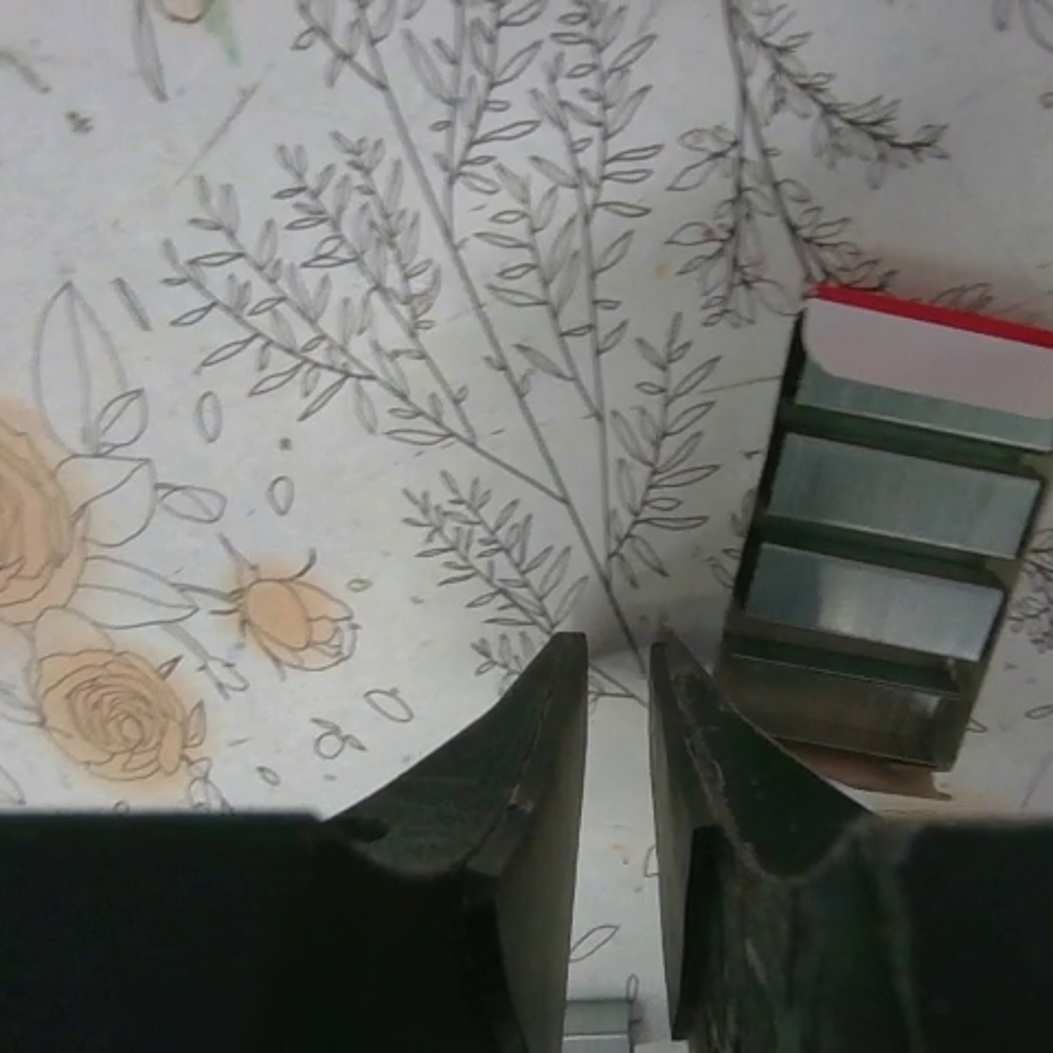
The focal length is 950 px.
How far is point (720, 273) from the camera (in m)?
0.131
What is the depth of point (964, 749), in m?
0.158
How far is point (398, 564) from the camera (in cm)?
15.0
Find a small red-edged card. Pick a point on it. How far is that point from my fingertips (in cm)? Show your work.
Where the fingertips would meet: pixel (615, 654), depth ~ 14.9 cm
Small red-edged card: pixel (887, 341), depth ~ 12.3 cm
Ahead = object depth - fingertip depth = 12.3 - 14.9 = -2.6 cm
Right of the fingertips ~ 3.5 cm
Down from the fingertips ~ -4.4 cm
Distance = sqrt(ahead**2 + right**2 + down**2) = sqrt((-2.6)**2 + 3.5**2 + (-4.4)**2) = 6.2 cm
